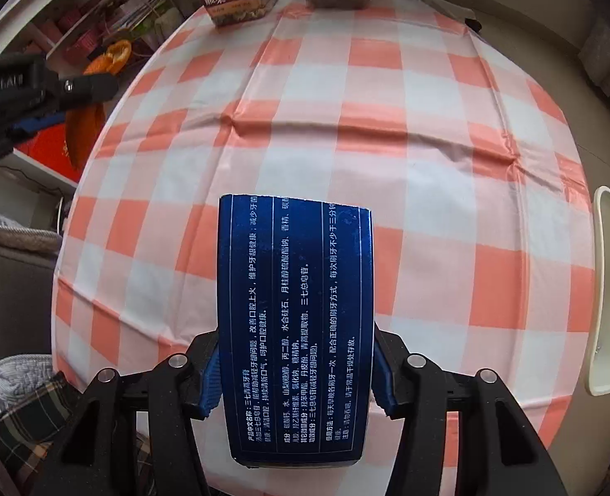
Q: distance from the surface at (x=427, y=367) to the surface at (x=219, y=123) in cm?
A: Around 24.4 cm
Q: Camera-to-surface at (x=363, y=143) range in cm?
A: Around 18.1 cm
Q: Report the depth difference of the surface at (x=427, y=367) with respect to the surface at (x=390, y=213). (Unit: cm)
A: Around -9.2 cm
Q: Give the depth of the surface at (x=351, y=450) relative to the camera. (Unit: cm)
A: Around 7.9 cm
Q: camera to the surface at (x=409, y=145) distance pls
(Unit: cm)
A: Around 17.4 cm
